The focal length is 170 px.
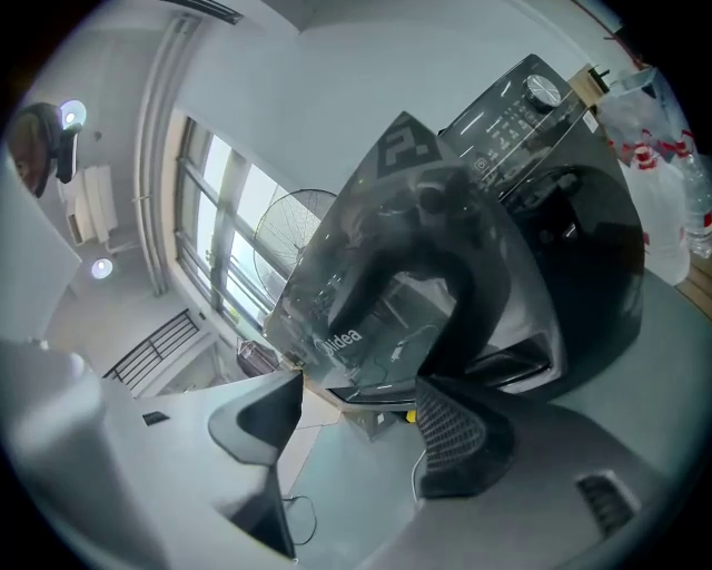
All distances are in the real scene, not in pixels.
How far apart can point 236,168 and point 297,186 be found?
1.22 m

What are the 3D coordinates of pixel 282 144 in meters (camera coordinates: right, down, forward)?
(-0.562, -1.083, 0.974)

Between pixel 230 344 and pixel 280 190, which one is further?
pixel 230 344

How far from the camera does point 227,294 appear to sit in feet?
9.22

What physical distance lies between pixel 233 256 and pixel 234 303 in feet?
3.37

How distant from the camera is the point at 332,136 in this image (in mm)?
870

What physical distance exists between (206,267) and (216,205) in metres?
1.72

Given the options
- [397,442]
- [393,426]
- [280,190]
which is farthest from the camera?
[280,190]

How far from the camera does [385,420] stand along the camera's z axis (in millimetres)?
913

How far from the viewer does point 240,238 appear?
2.03 metres

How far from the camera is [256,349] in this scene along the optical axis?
9.172ft

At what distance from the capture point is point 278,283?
2053 millimetres

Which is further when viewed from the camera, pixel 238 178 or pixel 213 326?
pixel 213 326

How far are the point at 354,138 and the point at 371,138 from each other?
107mm

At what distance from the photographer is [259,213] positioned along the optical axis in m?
1.75

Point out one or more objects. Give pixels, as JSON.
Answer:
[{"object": "control panel", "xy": [523, 107]}]

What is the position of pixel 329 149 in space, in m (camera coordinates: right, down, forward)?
(-0.177, -0.913, 0.919)

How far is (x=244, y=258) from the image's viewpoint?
2196 millimetres
